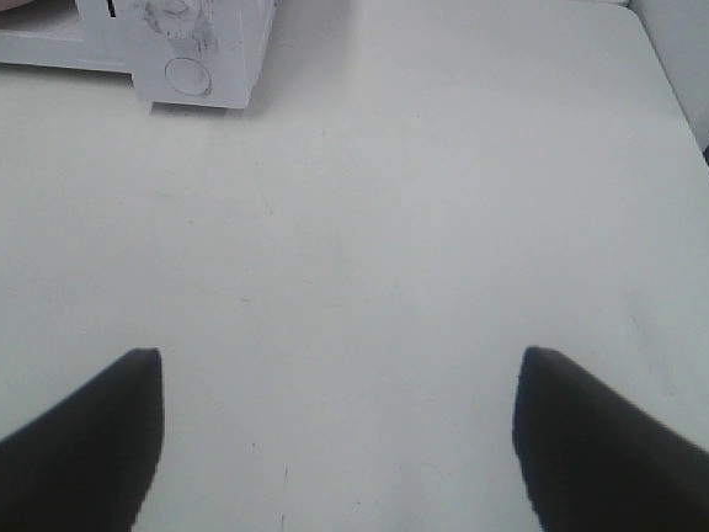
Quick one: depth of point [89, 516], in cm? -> 8.8 cm
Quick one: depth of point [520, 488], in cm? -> 35.6 cm
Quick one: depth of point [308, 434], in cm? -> 36.5 cm
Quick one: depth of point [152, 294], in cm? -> 41.4 cm
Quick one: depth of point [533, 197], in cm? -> 49.2 cm
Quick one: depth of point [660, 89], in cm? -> 58.9 cm
